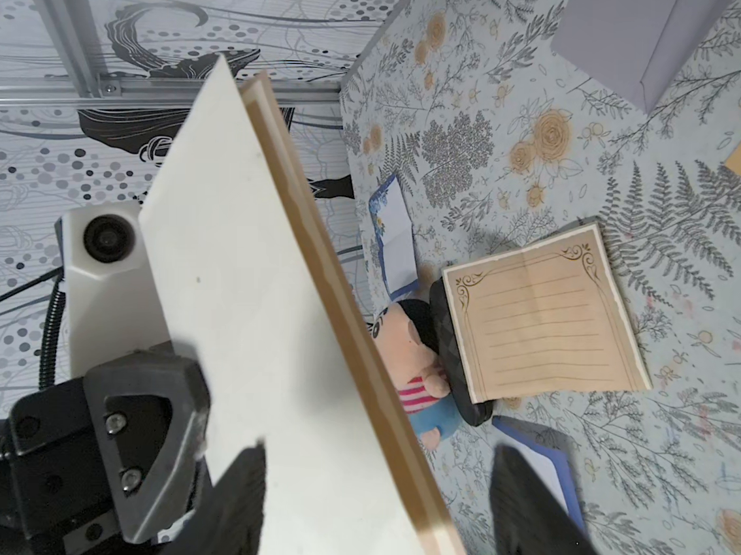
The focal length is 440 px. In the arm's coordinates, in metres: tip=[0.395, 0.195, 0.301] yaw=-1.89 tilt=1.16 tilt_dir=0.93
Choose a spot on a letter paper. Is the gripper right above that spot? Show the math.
Letter paper: pixel (546, 315)
Where the gripper would land: (380, 471)
Offset right in the image ≈ -0.227 m (measured parallel to the ground, though from here the point appears right of the landing spot)
Offset up in the image ≈ -0.093 m (measured parallel to the ground, though from here the point appears above the landing spot)
Image right, in the arm's axes = (cos(yaw), sin(yaw)) = (cos(-1.89), sin(-1.89)) = (-0.314, -0.949)
Image up, in the arm's axes = (-sin(yaw), cos(yaw)) = (0.949, -0.314)
Move = offset right · image right + offset up · image up = -0.227 · (-0.314, -0.949) + (-0.093) · (0.949, -0.314) = (-0.017, 0.245) m
Goal = tip + move = (0.395, 0.195) + (-0.017, 0.245) = (0.378, 0.440) m
Distance to move = √((-0.017)² + 0.245²) = 0.246 m
Lined up (within 0.02 m)? 0.246 ≥ 0.02, so no
